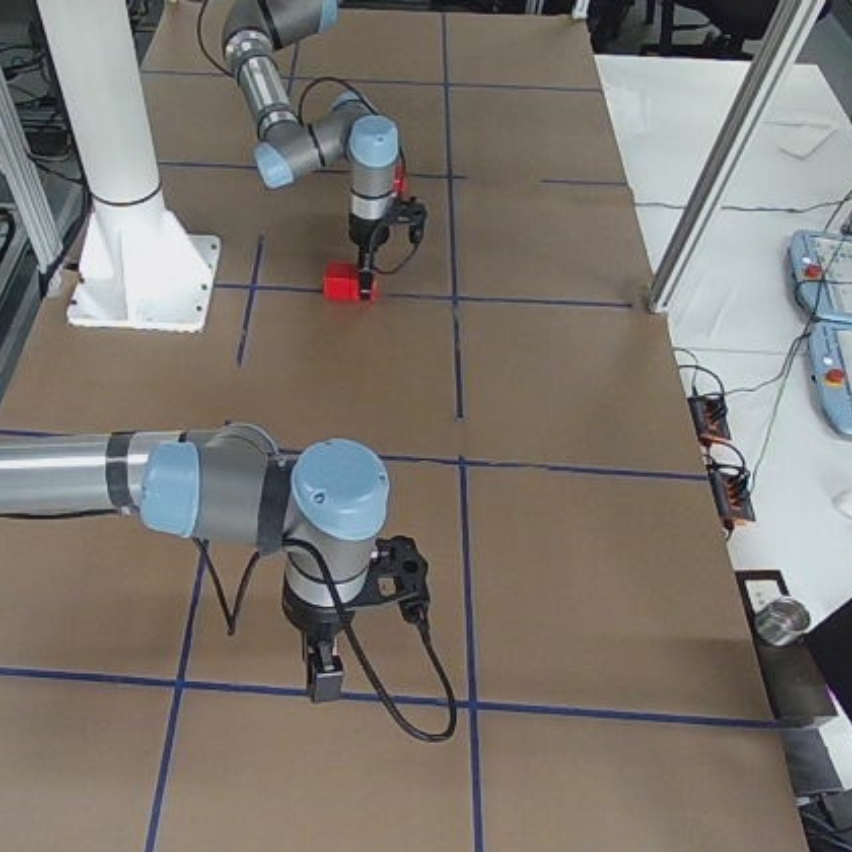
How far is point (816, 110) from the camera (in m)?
2.050
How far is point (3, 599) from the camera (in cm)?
109.5
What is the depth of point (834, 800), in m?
1.027
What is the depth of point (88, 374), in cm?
135.1
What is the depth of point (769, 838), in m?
0.913
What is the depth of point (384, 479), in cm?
57.8
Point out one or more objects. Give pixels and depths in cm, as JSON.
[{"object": "aluminium profile post", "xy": [794, 31], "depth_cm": 101.5}, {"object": "metal cup", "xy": [779, 621], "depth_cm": 108.7}]
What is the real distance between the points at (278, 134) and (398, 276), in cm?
36.3
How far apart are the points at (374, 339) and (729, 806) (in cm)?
91.0
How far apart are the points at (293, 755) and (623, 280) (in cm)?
112.2
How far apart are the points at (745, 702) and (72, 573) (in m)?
0.963
